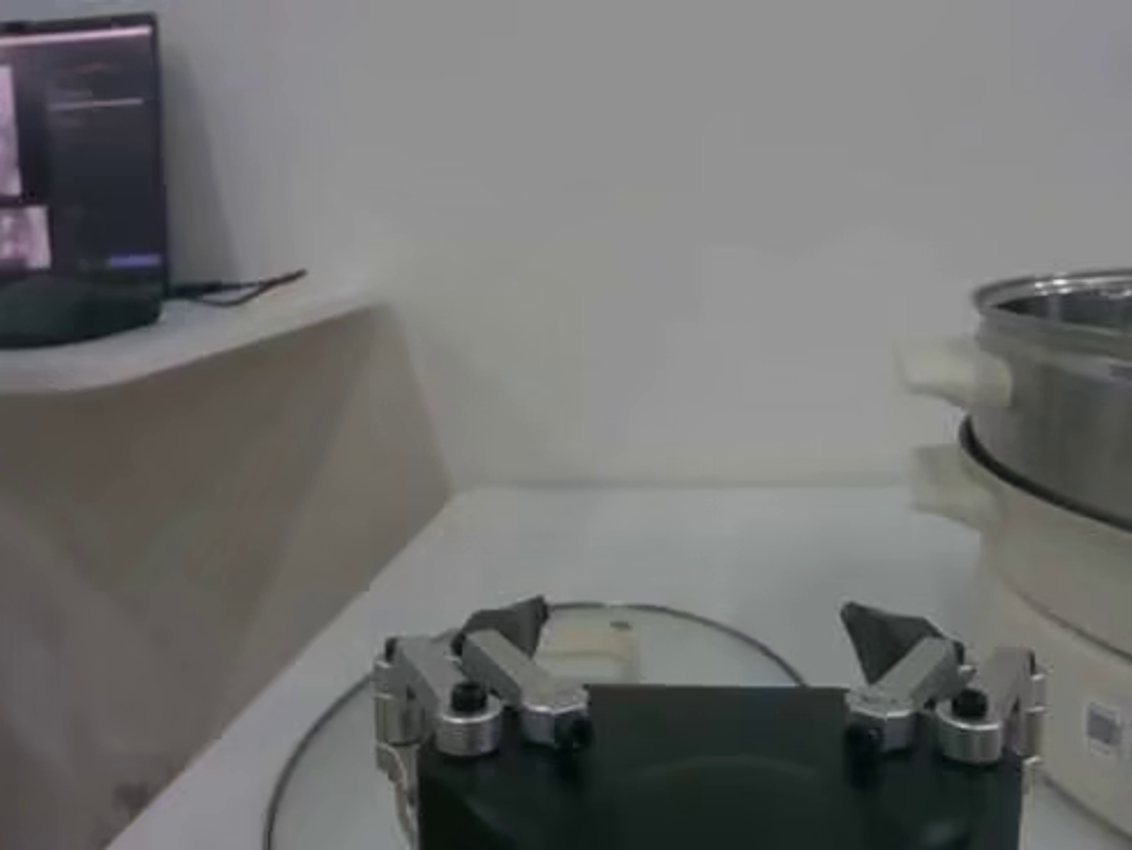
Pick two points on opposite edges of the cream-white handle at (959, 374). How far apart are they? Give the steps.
Actual size ≈ 4.5 cm
Edge pixels: (903, 381), (1009, 368)
Size in pixels = √((1009 − 903)² + (381 − 368)²) = 107 px
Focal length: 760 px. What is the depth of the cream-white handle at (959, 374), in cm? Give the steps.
Depth = focal length × actual size / size in pixels = 760 × 4.5 / 107 = 32.0 cm
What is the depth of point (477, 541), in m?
0.674
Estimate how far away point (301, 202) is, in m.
0.752
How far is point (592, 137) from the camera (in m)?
0.695
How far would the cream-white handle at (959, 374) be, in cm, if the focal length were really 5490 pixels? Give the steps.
Depth = focal length × actual size / size in pixels = 5490 × 4.5 / 107 = 230.9 cm
